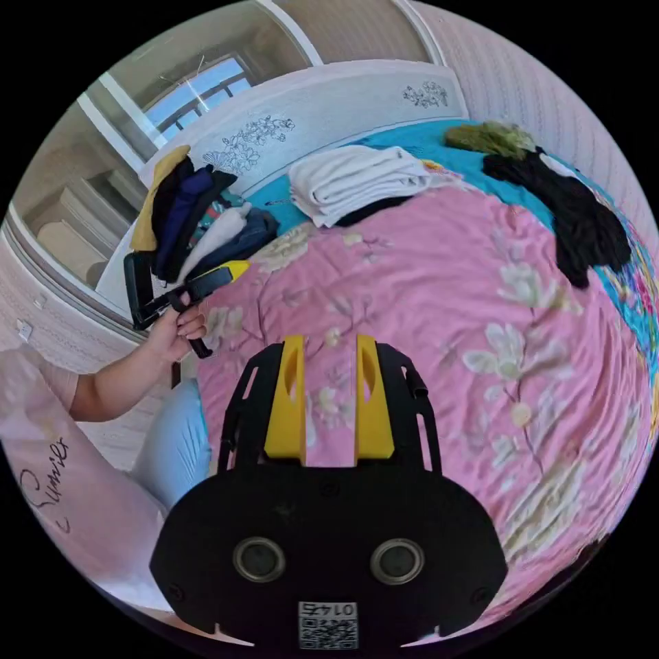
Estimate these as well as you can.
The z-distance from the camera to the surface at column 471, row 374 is 8.7 inches.
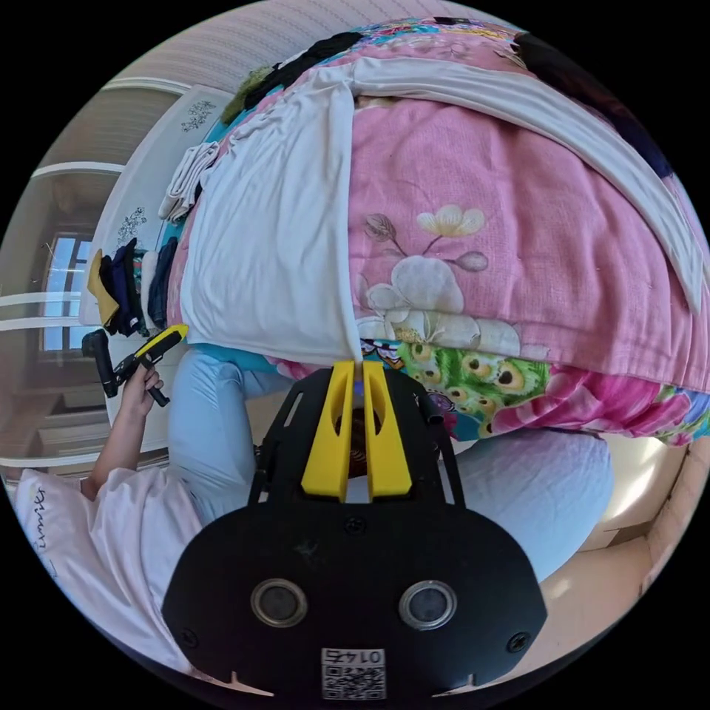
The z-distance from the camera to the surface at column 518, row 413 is 6.0 inches.
